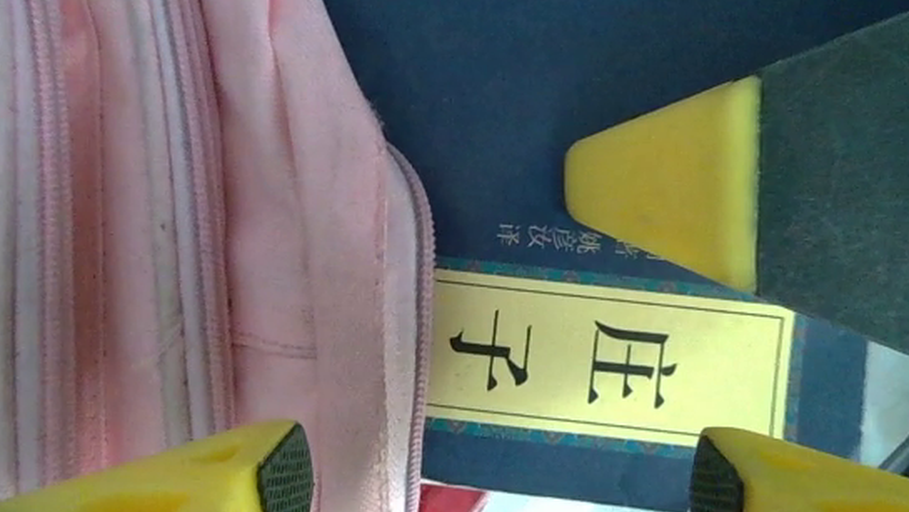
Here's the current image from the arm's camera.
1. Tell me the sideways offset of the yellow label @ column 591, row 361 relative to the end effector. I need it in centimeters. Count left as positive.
-1.6
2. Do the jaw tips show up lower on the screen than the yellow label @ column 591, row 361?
yes
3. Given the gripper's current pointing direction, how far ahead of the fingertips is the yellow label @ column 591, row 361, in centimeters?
4.0
